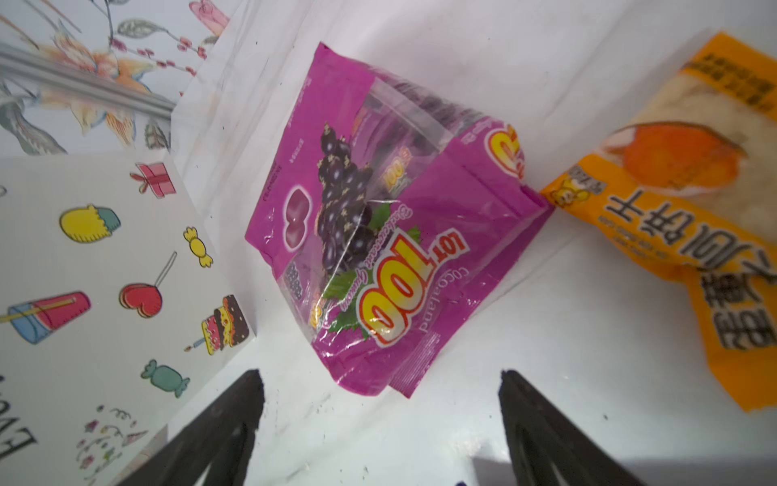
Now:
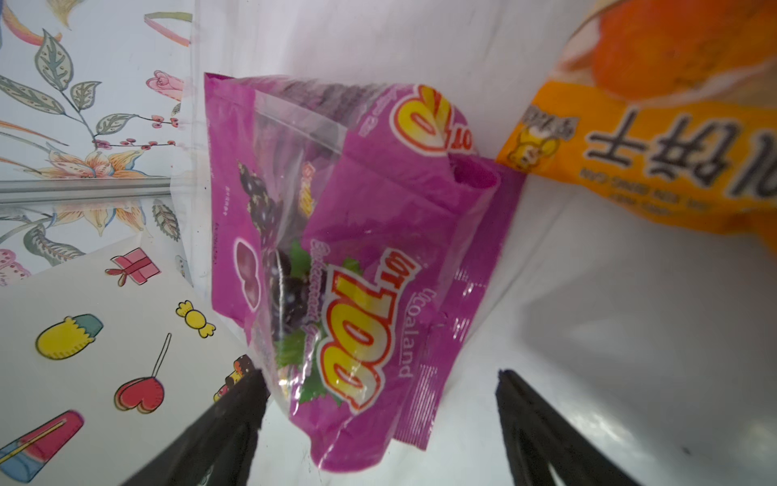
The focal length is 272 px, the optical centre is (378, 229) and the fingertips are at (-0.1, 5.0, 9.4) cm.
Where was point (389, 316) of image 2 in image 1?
[427, 280]
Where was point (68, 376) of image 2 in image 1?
[83, 259]
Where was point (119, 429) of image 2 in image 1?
[119, 323]
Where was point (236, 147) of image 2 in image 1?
[334, 113]
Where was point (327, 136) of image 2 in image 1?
[432, 134]
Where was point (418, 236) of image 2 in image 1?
[483, 226]
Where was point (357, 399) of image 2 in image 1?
[385, 336]
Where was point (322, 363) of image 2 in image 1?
[361, 303]
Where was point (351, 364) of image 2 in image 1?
[388, 308]
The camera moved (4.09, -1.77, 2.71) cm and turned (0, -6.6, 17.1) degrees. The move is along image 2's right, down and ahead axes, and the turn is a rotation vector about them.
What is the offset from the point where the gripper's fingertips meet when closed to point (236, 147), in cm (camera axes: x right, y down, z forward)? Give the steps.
Match in image 1: (334, 113)
Lens distortion: small
Without the rotation = (334, 113) rotated by (0, 6.6, -17.1) degrees = (334, 128)
Shift in x = 334 - 236 = 98 px
Pixels from centre = 334 - 378 = -44 px
Depth = (focal length * move right - pixels from centre * move ahead) / shift = (272 * 4.09 - (-44) * 2.71) / 98 = (1112.48 - (-119.24)) / 98 = 1231.72 / 98 = 12.6 cm
Right of the camera ~ -6.5 cm
Down from the camera ~ -3.6 cm
From the fingertips = (right, down, depth) - fingertips = (-6.5, -3.6, 12.6) - (-0.1, 5.0, 9.4) = (-6.4, -8.6, 3.2) cm
Would closing now pinch that exact spot? no
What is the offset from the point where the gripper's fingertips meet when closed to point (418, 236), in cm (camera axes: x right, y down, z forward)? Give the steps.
Match in image 1: (483, 226)
Lens distortion: small
Without the rotation = (483, 226) rotated by (0, 6.6, -17.1) degrees = (514, 189)
Shift in x = 514 - 418 = 96 px
Pixels from centre = 514 - 378 = 136 px
Depth = (focal length * move right - pixels from centre * move ahead) / shift = (272 * 4.09 - 136 * 2.71) / 96 = (1112.48 - 368.56) / 96 = 743.92 / 96 = 7.7 cm
Right of the camera = (x - centre x) * depth / focal length = (418 - 378) * 7.7 / 272 = 1.1 cm
Down from the camera = (y - centre y) * depth / focal length = (236 - 229) * 7.7 / 272 = 0.2 cm
From the fingertips = (right, down, depth) - fingertips = (1.1, 0.2, 7.7) - (-0.1, 5.0, 9.4) = (1.2, -4.8, -1.7) cm
Would closing now pinch that exact spot? no
